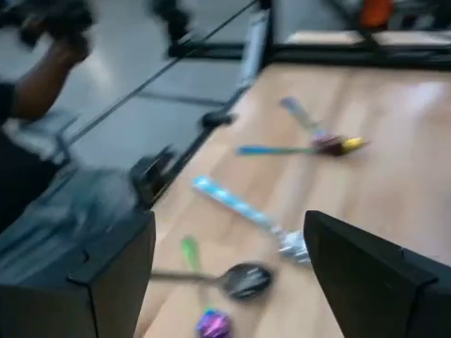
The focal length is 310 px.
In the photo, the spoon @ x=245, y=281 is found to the right of the gripper.
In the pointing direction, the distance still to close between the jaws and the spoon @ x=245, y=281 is five inches.
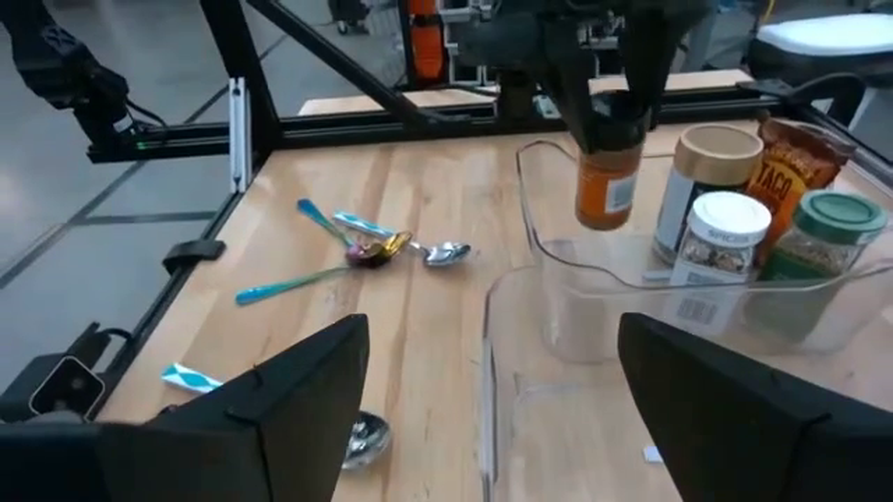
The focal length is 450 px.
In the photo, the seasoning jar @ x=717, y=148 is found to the right of the gripper.
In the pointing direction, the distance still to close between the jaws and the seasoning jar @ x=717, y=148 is ten inches.
